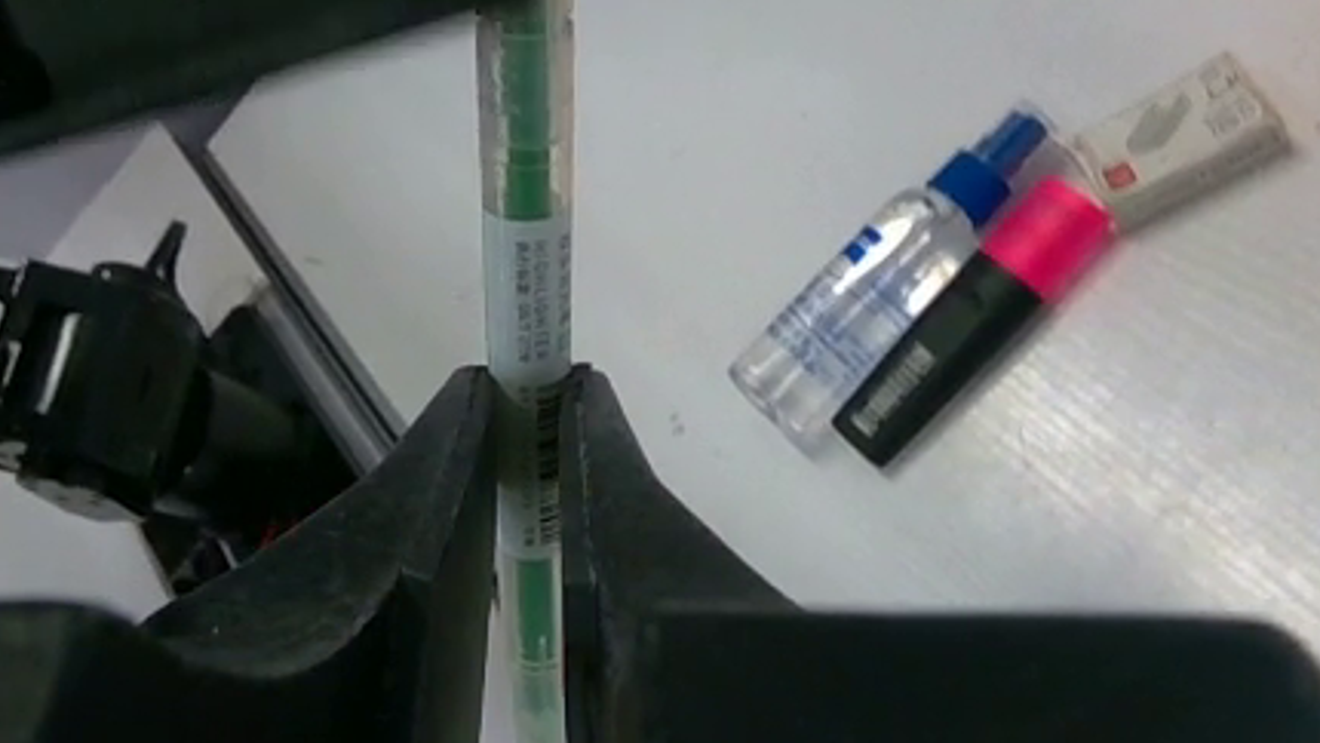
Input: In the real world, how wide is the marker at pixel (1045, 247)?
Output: 2.5 cm
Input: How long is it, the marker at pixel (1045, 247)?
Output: 10.5 cm
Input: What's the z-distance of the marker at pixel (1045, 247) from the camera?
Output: 36.7 cm
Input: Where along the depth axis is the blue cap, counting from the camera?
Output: 38.3 cm
